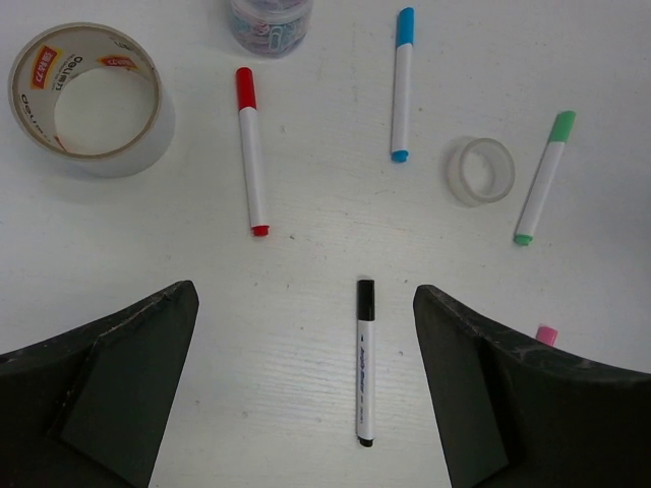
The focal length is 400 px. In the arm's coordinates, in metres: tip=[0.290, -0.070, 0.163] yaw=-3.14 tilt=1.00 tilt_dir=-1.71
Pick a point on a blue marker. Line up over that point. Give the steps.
Blue marker: at (405, 19)
Spot straight below the gripper: (269, 290)
Error right in the picture ≈ 0.100 m
Error up in the picture ≈ 0.212 m
Picture right, in the arm's axes = (cos(yaw), sin(yaw)) = (cos(-3.14), sin(-3.14)) = (-1.000, -0.002)
Picture up, in the arm's axes = (-sin(yaw), cos(yaw)) = (0.002, -1.000)
Move = error right * picture right + error up * picture up = 0.100 * (-1.000, -0.002) + 0.212 * (0.002, -1.000) = (-0.100, -0.212) m
Goal = tip + move = (0.290, -0.070) + (-0.100, -0.212) = (0.190, -0.282) m
Distance to move = sqrt((-0.100)^2 + (-0.212)^2) = 0.234 m
Lined up already (within 0.02 m)? 0.234 >= 0.02, so no
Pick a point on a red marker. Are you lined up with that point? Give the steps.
Red marker: at (251, 144)
Spot straight below the gripper: (269, 290)
Error right in the picture ≈ -0.016 m
Error up in the picture ≈ 0.104 m
Picture right, in the arm's axes = (cos(yaw), sin(yaw)) = (cos(-3.14), sin(-3.14)) = (-1.000, -0.002)
Picture up, in the arm's axes = (-sin(yaw), cos(yaw)) = (0.002, -1.000)
Move = error right * picture right + error up * picture up = -0.016 * (-1.000, -0.002) + 0.104 * (0.002, -1.000) = (0.016, -0.104) m
Goal = tip + move = (0.290, -0.070) + (0.016, -0.104) = (0.306, -0.174) m
Distance to move = sqrt(0.016^2 + (-0.104)^2) = 0.105 m
Lined up (within 0.02 m)? 0.105 >= 0.02, so no
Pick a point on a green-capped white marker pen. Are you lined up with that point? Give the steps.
Green-capped white marker pen: at (564, 124)
Spot straight below the gripper: (269, 290)
Error right in the picture ≈ 0.243 m
Error up in the picture ≈ 0.140 m
Picture right, in the arm's axes = (cos(yaw), sin(yaw)) = (cos(-3.14), sin(-3.14)) = (-1.000, -0.002)
Picture up, in the arm's axes = (-sin(yaw), cos(yaw)) = (0.002, -1.000)
Move = error right * picture right + error up * picture up = 0.243 * (-1.000, -0.002) + 0.140 * (0.002, -1.000) = (-0.243, -0.140) m
Goal = tip + move = (0.290, -0.070) + (-0.243, -0.140) = (0.047, -0.210) m
Distance to move = sqrt((-0.243)^2 + (-0.140)^2) = 0.280 m
Lined up (within 0.02 m)? 0.280 >= 0.02, so no
